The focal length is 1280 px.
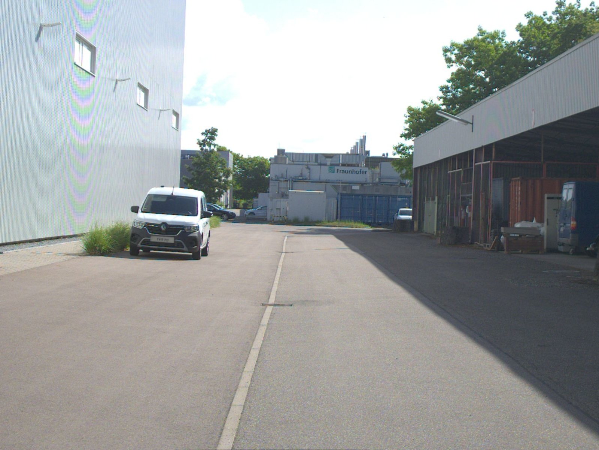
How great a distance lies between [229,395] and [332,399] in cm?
83

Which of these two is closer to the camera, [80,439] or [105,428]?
[80,439]

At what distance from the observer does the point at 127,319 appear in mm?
15944

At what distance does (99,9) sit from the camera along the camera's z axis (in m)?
42.7

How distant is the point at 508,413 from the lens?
9.50 metres

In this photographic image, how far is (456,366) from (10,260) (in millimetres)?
16371

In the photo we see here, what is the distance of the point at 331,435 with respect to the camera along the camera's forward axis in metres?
8.59

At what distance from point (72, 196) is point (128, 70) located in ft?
39.4

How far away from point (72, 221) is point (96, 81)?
18.9ft

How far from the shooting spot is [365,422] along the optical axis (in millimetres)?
9142

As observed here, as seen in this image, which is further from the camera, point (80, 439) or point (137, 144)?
point (137, 144)

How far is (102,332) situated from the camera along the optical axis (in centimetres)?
1427

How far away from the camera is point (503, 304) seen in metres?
19.9

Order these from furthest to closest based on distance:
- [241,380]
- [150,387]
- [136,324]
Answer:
[136,324] > [241,380] > [150,387]

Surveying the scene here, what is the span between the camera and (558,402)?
10138mm

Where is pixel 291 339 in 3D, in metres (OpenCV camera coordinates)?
(-0.09, 1.31, 14.74)

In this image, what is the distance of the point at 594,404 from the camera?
10.1m

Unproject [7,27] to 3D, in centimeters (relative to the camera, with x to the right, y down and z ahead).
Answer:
(-684, -460, 2992)

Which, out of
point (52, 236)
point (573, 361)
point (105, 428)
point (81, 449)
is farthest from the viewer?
point (52, 236)

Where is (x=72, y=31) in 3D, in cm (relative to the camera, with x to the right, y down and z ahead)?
(-676, -571, 3811)

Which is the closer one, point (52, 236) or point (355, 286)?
point (355, 286)

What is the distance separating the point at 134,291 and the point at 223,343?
7.08 m

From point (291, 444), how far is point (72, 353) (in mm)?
4418
